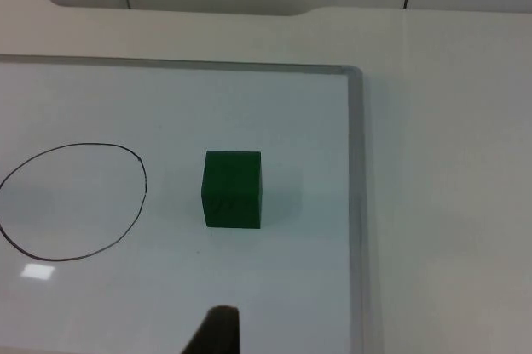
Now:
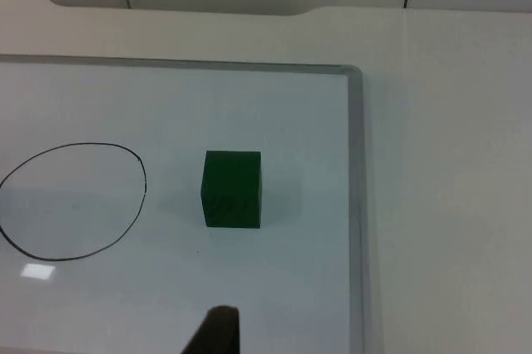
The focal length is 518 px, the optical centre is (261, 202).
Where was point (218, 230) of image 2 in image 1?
[219, 230]
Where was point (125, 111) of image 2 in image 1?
[125, 111]
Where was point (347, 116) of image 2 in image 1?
[347, 116]
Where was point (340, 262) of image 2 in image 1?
[340, 262]
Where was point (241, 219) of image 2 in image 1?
[242, 220]
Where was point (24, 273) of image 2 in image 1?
[24, 273]
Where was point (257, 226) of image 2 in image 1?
[258, 226]
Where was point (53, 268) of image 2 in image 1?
[53, 268]
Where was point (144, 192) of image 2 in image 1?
[144, 193]
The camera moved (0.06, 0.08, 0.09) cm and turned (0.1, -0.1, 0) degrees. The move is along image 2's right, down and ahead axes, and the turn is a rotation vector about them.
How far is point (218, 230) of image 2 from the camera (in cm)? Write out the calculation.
Match in image 1: (219, 230)
Lens distortion: small
Without the rotation = (219, 230) rotated by (-0.1, 0.1, 0) degrees = (220, 231)
Parallax in x = 220 − 218 = 2 px, too small to triangulate
Estimated depth ≈ 46.8 cm
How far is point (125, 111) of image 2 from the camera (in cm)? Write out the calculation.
Match in image 1: (125, 111)
Lens distortion: small
Without the rotation = (125, 111) rotated by (-0.1, 0.1, 0) degrees = (126, 112)
Parallax in x = 126 − 125 = 1 px, too small to triangulate
Estimated depth ≈ 57.8 cm
